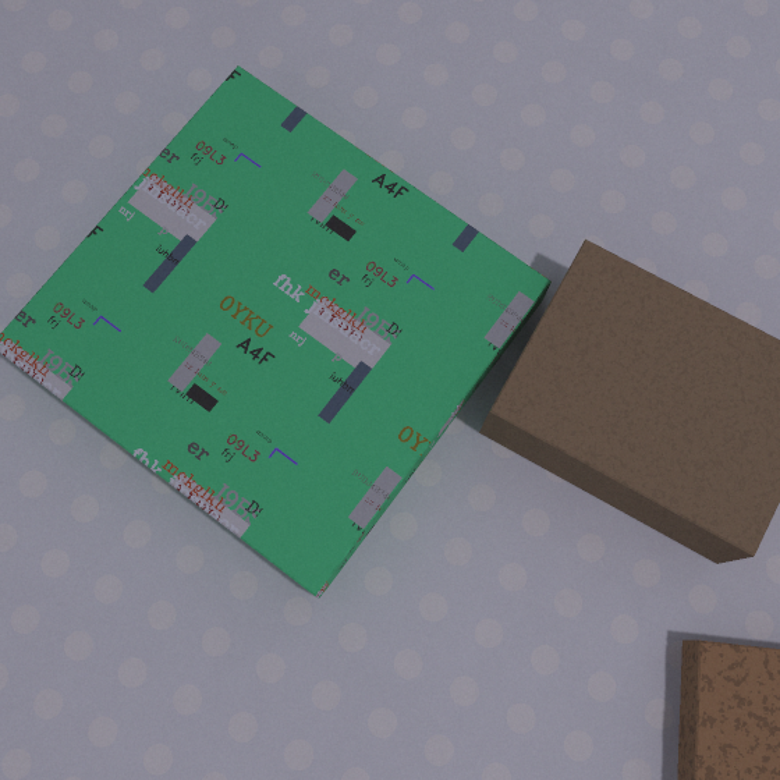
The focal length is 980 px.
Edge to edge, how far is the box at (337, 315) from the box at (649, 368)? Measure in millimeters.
4
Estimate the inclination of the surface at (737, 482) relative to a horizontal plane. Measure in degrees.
0
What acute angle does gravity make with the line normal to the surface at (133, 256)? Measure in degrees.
0
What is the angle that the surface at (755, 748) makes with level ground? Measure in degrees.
0
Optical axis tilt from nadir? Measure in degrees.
14
